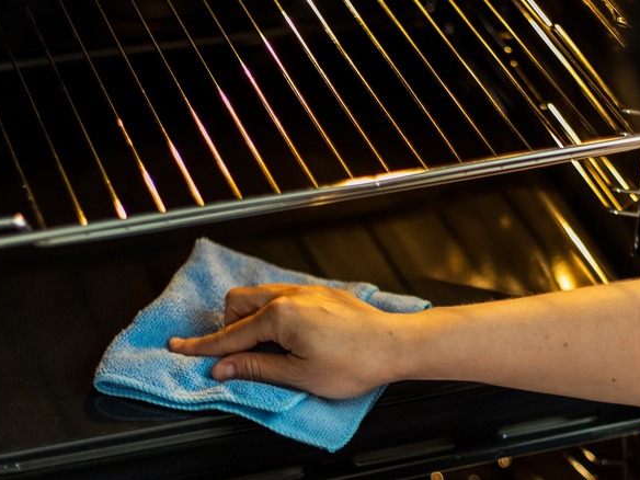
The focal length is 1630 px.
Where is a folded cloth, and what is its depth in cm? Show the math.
Location: (203, 318)
Opposite edges: (124, 331), (384, 387)
Apparent size = √((384 - 124)² + (387 - 331)²) = 266 px
True size ≈ 17.9 cm
Distance from the camera = focal length · true size / apparent size = 1630 · 17.9 / 266 = 109.7 cm
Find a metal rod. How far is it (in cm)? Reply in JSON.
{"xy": [319, 197], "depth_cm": 96.6}
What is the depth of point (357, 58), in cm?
133.7
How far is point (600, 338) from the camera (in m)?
1.06
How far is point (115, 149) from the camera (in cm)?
128.6
